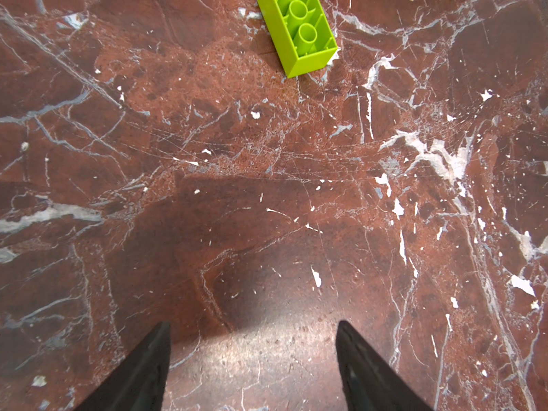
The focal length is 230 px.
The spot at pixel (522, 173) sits 23.1 cm from the camera.
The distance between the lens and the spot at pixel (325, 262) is 16.5 cm.
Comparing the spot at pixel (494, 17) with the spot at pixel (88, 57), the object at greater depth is the spot at pixel (494, 17).
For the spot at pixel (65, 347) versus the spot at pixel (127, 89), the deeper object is the spot at pixel (127, 89).
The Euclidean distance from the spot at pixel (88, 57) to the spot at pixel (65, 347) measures 15.9 cm.
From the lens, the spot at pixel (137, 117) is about 13.7 cm away.
